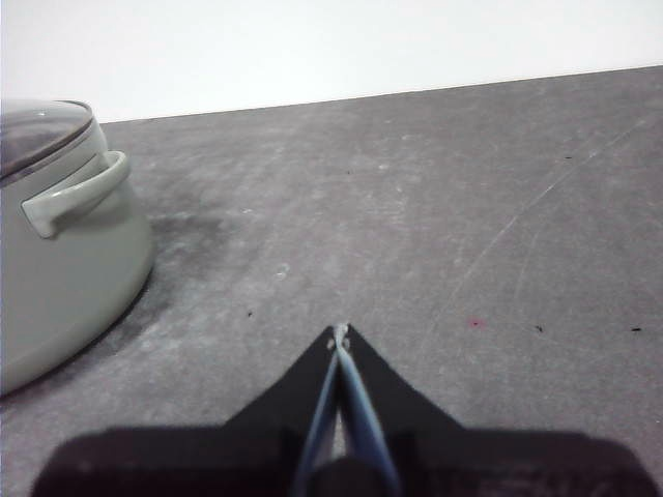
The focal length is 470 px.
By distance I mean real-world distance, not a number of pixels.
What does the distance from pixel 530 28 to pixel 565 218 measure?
1.358ft

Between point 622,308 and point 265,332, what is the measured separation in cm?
22.8

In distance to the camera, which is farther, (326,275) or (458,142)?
(458,142)

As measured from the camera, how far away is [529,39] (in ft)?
2.206

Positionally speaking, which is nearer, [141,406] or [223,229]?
[141,406]

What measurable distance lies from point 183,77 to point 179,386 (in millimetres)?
655

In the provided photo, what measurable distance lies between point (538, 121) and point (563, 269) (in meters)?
0.292

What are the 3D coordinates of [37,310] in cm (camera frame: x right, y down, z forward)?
(-18.1, 3.8, 28.2)

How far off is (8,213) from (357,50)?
23.00 inches

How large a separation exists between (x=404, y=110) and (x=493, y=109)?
12.4cm

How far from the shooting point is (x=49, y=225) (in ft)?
0.890

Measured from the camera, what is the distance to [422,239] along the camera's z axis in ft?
1.272

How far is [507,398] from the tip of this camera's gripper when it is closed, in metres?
0.156

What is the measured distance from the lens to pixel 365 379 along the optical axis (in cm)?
9.6

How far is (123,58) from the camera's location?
2.629ft

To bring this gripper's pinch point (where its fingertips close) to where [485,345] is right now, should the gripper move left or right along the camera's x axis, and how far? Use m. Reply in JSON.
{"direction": "right", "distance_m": 0.088}

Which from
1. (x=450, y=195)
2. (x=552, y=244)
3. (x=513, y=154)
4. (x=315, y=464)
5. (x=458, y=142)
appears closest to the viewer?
(x=315, y=464)

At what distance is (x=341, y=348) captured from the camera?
0.368ft

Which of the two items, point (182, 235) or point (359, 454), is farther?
point (182, 235)

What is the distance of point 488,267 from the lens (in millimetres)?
342

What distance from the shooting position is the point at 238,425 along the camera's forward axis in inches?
3.07

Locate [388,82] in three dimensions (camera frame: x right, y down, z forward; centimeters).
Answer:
(7.8, -26.2, 74.2)

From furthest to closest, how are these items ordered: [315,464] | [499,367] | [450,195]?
[450,195], [499,367], [315,464]

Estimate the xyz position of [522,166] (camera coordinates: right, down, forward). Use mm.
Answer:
(182, -80, 466)

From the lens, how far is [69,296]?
0.297 metres

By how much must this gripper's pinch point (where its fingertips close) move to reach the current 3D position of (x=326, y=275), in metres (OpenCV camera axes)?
(-0.010, -0.003, 0.232)

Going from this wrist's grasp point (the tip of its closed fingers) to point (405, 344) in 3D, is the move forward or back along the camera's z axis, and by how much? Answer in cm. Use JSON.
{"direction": "forward", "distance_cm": 16.0}
